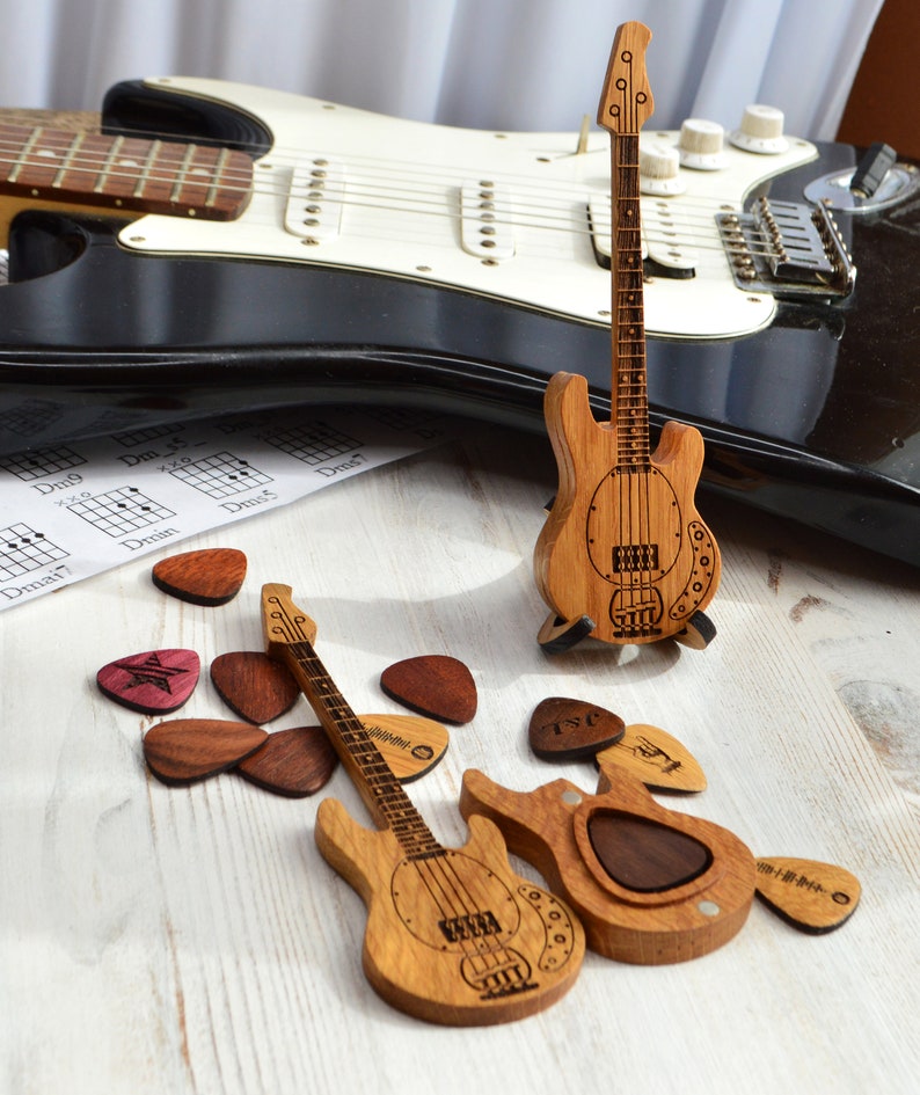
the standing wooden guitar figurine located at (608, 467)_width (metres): 0.042
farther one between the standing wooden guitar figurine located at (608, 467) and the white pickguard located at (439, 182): white pickguard
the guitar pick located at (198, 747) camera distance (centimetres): 47.2
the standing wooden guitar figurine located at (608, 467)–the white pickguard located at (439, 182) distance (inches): 9.1
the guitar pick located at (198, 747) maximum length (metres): 0.033
